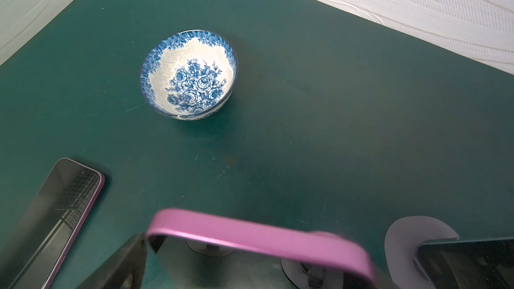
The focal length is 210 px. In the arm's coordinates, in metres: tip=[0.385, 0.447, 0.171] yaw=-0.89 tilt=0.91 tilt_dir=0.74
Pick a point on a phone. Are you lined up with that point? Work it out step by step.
Phone: pixel (22, 273)
Spot straight below the gripper: (235, 245)
Gap right in the picture ≈ -0.245 m
Gap up in the picture ≈ -0.031 m
Picture right, in the arm's axes = (cos(yaw), sin(yaw)) = (cos(-0.89), sin(-0.89)) = (0.629, -0.777)
Picture up, in the arm's axes = (-sin(yaw), cos(yaw)) = (0.777, 0.629)
Move = gap right · picture right + gap up · picture up = -0.245 · (0.629, -0.777) + (-0.031) · (0.777, 0.629) = (-0.178, 0.171) m
Goal = tip + move = (0.385, 0.447) + (-0.178, 0.171) = (0.207, 0.618) m
Length of the move = √((-0.178)² + 0.171²) = 0.247 m
Lined up (within 0.02 m)? 0.247 ≥ 0.02, so no
